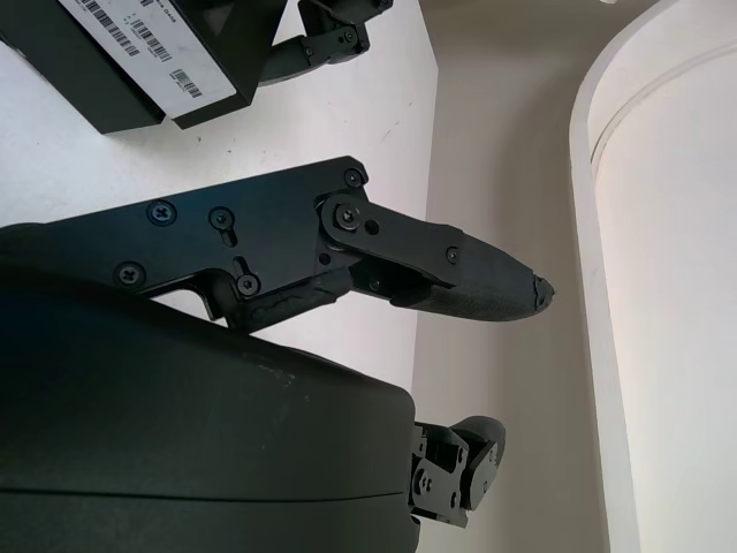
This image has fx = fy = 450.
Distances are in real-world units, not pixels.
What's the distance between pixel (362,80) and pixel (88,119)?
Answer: 39.1cm
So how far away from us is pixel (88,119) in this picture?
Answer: 22.0cm
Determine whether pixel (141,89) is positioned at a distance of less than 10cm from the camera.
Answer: no
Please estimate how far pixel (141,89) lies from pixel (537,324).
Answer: 66.4cm
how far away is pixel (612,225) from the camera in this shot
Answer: 77.0cm
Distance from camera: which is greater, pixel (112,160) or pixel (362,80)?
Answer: pixel (362,80)
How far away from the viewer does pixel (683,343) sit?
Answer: 66.5cm
